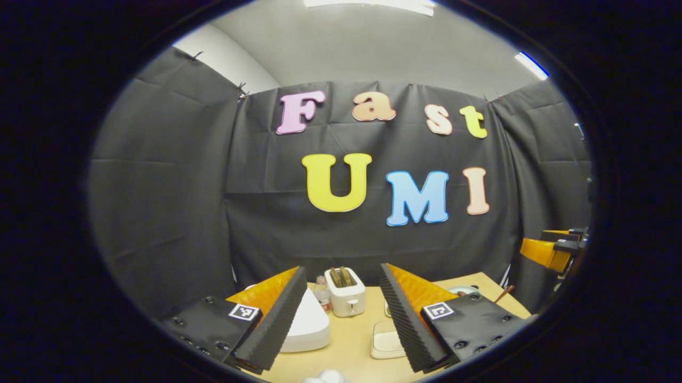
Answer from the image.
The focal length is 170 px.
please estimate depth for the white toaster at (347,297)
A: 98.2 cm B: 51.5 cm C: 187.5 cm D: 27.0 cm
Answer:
B
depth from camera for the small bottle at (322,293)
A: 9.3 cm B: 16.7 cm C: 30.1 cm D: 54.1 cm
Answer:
D
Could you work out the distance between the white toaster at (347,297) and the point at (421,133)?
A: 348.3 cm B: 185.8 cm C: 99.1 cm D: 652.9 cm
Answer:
C
